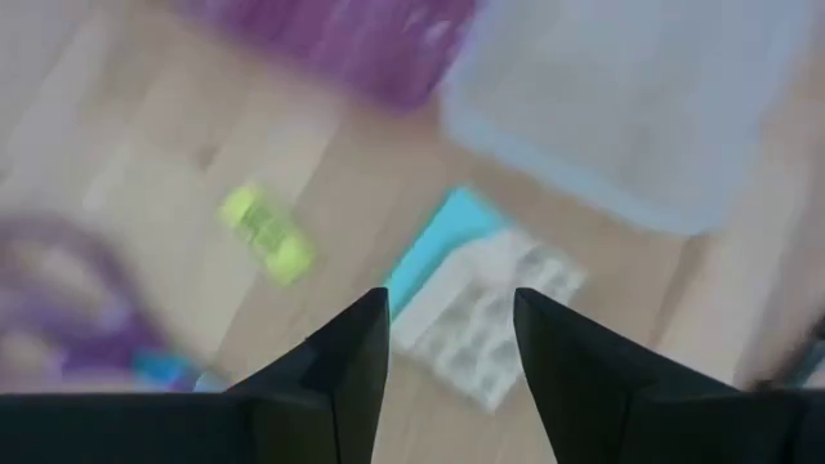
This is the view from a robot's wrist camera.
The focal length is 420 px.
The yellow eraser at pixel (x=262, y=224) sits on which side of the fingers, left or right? Hmm, left.
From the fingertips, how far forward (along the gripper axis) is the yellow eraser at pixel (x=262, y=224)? About 9.3 cm.
